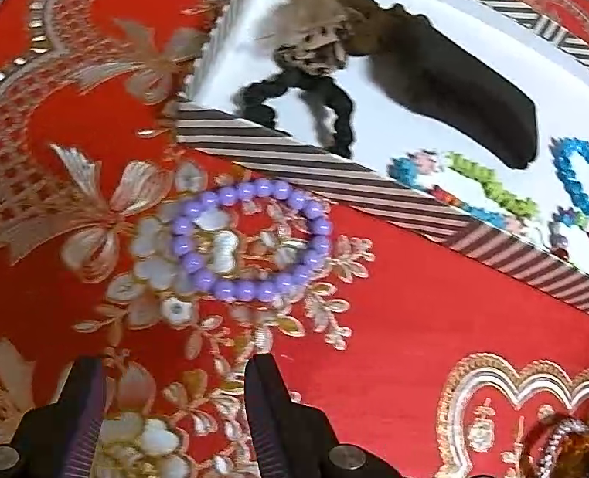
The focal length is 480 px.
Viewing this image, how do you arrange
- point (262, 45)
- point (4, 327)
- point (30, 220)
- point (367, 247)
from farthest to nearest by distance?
point (262, 45)
point (367, 247)
point (30, 220)
point (4, 327)

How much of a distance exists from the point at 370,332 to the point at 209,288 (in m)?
0.078

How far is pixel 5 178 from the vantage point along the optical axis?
0.203 metres

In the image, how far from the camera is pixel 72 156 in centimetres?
21.7

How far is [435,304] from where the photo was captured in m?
0.233

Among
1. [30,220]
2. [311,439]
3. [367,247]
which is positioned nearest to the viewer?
[311,439]

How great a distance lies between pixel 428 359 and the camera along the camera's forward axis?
0.220m

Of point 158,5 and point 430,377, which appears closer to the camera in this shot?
point 430,377

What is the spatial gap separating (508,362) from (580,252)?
3.92 inches

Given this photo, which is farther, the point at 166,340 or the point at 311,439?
the point at 166,340

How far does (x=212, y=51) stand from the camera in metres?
0.233

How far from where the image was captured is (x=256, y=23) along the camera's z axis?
0.919 ft

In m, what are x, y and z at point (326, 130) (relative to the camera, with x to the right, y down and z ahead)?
(0.019, -0.059, 0.255)

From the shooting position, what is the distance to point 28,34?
24.3 cm

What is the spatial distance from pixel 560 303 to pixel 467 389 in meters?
0.091

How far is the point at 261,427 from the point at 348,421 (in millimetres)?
110

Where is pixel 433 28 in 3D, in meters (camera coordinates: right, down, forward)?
(0.091, -0.125, 0.263)

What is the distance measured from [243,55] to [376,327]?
16.8 cm

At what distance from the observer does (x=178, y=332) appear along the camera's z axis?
7.72 inches

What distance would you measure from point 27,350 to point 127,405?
5.0cm

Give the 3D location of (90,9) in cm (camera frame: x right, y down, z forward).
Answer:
(-12.4, -15.2, 26.2)

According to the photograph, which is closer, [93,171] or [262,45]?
[93,171]

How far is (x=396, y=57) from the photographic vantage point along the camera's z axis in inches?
10.61
